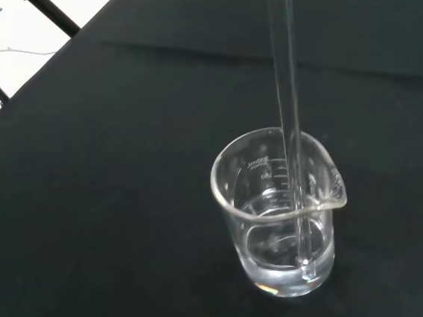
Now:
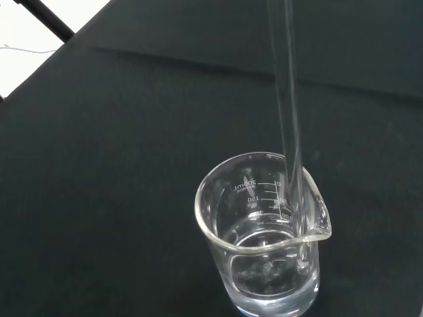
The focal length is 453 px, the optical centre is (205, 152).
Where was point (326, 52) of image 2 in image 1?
[331, 35]
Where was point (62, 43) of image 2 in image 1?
[68, 38]
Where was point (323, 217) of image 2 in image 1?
[338, 186]
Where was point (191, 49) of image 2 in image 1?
[196, 38]
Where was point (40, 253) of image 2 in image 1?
[58, 239]
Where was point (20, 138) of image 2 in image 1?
[32, 131]
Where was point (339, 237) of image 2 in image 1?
[352, 213]
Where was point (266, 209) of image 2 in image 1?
[279, 186]
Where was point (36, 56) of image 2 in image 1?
[39, 57]
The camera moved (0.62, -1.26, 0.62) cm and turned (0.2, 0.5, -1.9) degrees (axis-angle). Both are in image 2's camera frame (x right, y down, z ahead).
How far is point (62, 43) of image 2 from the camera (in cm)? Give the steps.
In image 1: (68, 38)
Lens distortion: small
Corrected for the turn = (68, 38) rotated by (-0.2, -0.5, 1.9) degrees = (68, 35)
Parallax in y = 35 - 43 = -8 px, too small to triangulate
Depth by eye ~ 61.5 cm
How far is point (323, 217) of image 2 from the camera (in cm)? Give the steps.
In image 1: (338, 186)
Lens distortion: small
Corrected for the turn = (338, 186) rotated by (-0.2, -0.5, 1.9) degrees = (333, 192)
Parallax in y = 192 - 217 = -25 px
Pixels from centre = 192 - 152 = 40 px
Depth = (focal length * move down - pixels from centre * move ahead) / parallax = (453 * (-1.26) - 40 * 0.62) / (-25) = (-570.78 - 24.8) / (-25) = -595.58 / (-25) = 23.8 cm
